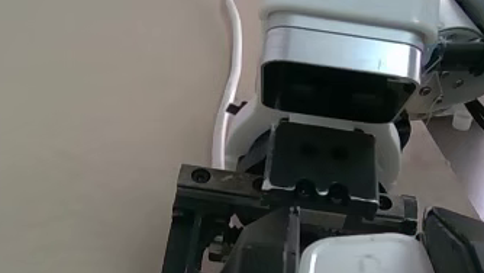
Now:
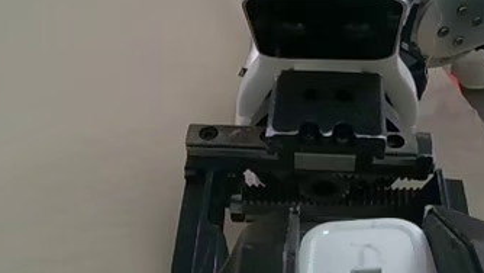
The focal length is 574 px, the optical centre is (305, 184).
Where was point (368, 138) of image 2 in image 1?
[362, 201]
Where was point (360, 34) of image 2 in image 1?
[371, 105]
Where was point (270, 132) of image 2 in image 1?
[267, 186]
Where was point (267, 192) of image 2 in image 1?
hidden
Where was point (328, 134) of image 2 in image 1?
[323, 193]
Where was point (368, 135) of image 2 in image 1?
[362, 198]
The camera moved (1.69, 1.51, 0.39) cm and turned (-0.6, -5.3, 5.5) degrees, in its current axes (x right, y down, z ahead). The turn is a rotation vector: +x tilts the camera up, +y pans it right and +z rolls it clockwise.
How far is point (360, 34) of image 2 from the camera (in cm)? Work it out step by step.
In image 1: (371, 105)
Lens distortion: small
With the camera's turn undone = (371, 105) rotated by (0.6, 5.3, -5.5) degrees = (417, 89)
Parallax in x = 417 - 360 = 57 px
Pixels from centre = 417 - 305 = 112 px
Depth = (focal length * move right - pixels from centre * move ahead) / parallax = (574 * 1.69 - 112 * 0.39) / 57 = (970.06 - 43.68) / 57 = 926.38 / 57 = 16.3 cm
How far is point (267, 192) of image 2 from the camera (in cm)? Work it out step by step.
In image 1: hidden, so can't triangulate
Depth ≈ 19.4 cm
